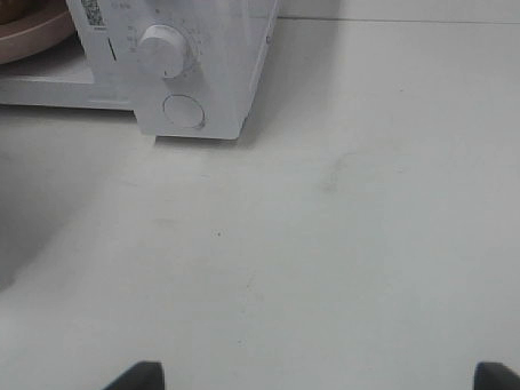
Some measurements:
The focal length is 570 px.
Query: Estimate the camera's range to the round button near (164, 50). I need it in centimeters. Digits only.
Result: 43.8
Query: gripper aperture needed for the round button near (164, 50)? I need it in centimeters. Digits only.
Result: 3.9
